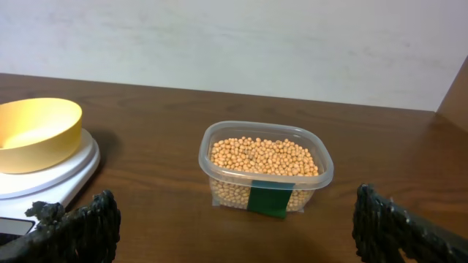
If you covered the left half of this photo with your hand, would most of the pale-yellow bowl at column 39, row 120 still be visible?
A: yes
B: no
B

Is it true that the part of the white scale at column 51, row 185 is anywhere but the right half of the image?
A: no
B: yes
B

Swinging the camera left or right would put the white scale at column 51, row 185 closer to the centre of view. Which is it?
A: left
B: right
A

